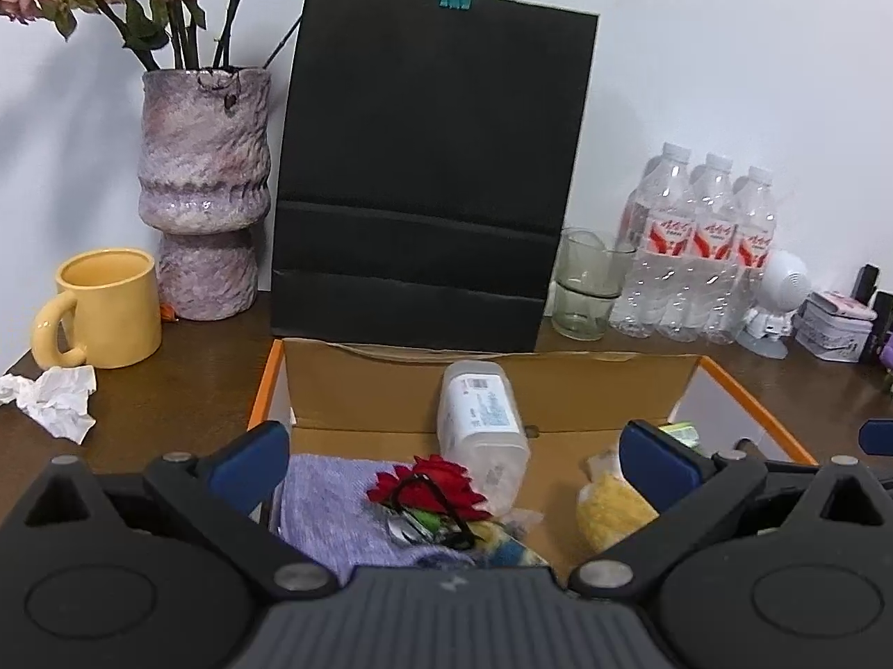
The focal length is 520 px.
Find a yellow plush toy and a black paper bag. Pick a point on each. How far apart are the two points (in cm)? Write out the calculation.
Yellow plush toy: pixel (611, 510), depth ≈ 23.8 cm
Black paper bag: pixel (431, 166), depth ≈ 42.8 cm
Difference in the image plane ≈ 23.9 cm
Depth difference = 42.8 − 23.8 = 19.0 cm
Straight-line distance = √(difference in the image plane² + depth difference²) = √(23.9² + 19.0²) = 30.5 cm
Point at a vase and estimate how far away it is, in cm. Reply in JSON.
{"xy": [205, 194], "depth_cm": 40.7}
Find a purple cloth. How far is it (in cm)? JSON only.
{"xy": [337, 503], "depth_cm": 26.5}
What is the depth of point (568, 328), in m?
0.560
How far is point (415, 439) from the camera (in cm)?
35.7
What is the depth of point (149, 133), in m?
0.383
